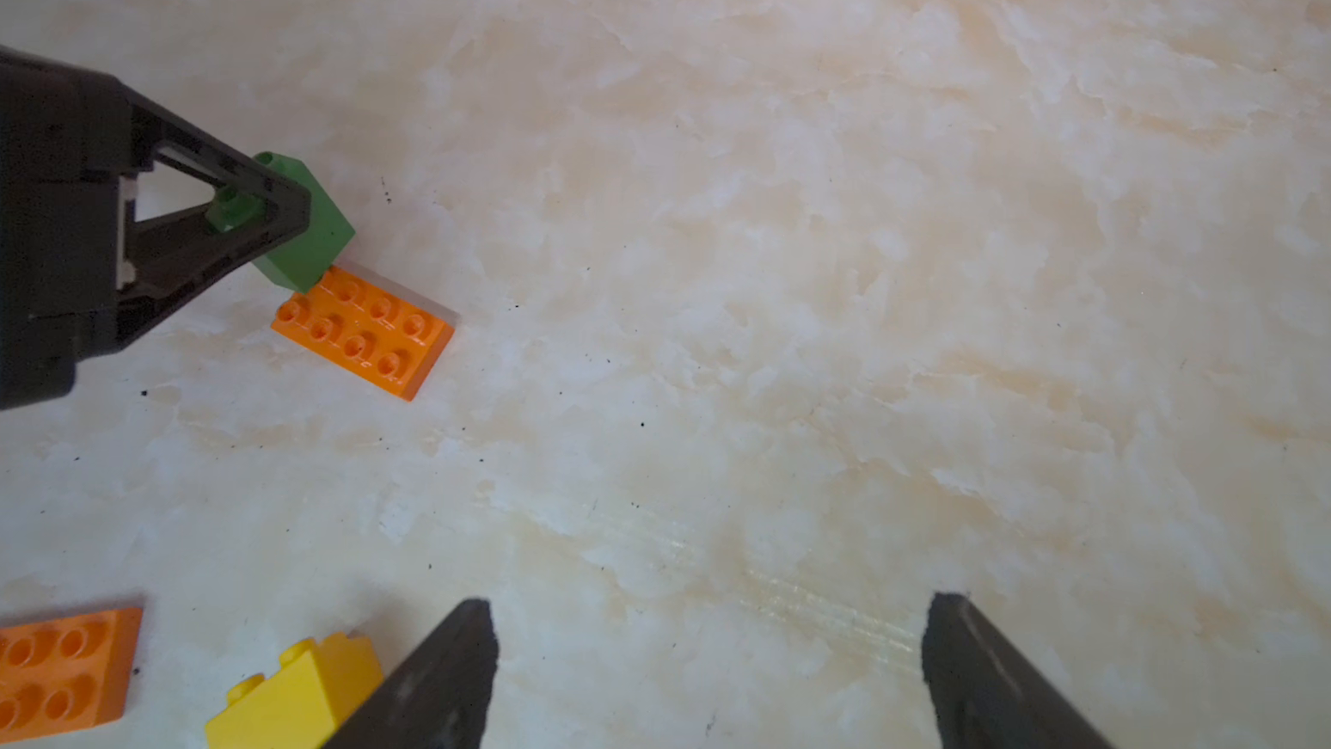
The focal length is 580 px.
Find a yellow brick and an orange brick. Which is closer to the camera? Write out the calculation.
Yellow brick: pixel (279, 718), depth ≈ 16.3 cm
Orange brick: pixel (383, 338), depth ≈ 22.9 cm
Comparison: 16.3 < 22.9
Answer: yellow brick
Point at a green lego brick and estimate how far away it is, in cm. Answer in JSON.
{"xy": [302, 260], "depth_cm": 22.1}
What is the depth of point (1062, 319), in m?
0.241
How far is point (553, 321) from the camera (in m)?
0.242
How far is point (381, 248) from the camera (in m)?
0.256
